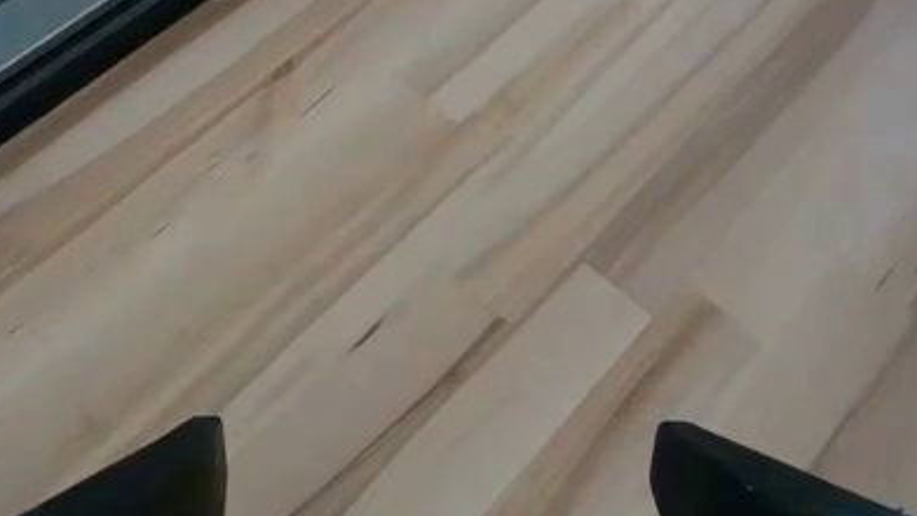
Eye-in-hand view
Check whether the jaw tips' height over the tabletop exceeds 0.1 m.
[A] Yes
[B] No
[A] Yes
